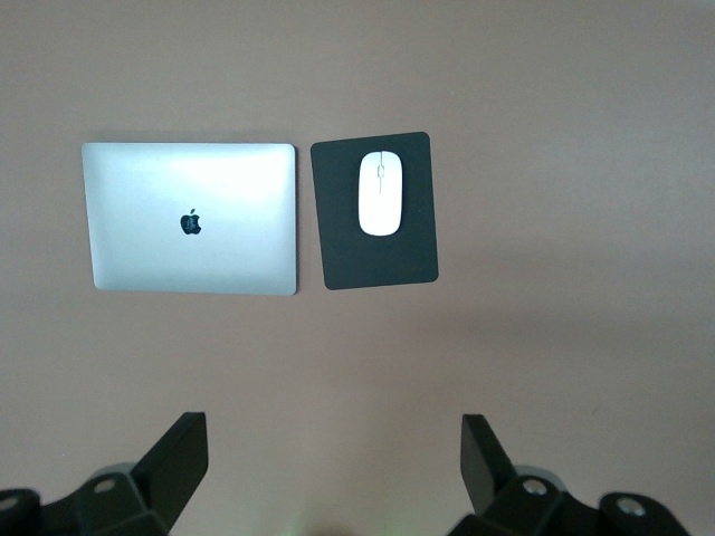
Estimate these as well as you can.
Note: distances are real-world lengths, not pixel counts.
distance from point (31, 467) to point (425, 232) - 73.9 cm
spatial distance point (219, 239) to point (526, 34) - 49.9 cm
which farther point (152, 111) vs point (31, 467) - point (31, 467)
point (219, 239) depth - 61.8 cm
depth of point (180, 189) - 60.9 cm
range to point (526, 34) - 56.3 cm
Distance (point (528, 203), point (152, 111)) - 54.0 cm
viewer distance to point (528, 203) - 59.9 cm
